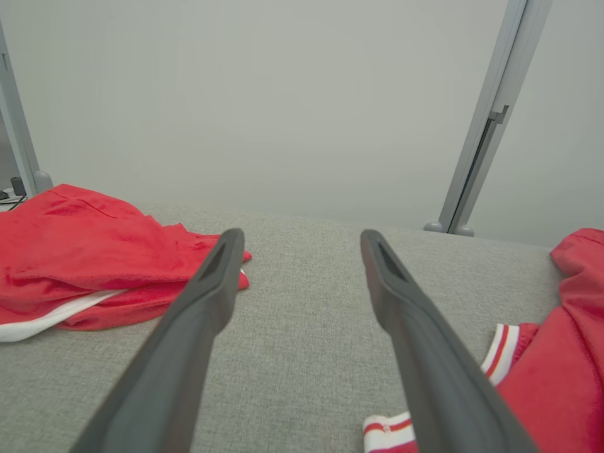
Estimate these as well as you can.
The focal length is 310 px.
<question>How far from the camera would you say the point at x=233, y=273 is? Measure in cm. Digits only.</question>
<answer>9.0</answer>
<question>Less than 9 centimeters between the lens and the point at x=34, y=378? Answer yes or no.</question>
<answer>no</answer>
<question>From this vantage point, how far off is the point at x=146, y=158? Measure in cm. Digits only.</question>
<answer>69.7</answer>
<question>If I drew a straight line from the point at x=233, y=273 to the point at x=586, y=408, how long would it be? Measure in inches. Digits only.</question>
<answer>7.9</answer>
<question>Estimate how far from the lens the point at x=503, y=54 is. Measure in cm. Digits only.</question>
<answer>51.0</answer>
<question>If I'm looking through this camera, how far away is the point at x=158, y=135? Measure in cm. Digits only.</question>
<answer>66.6</answer>
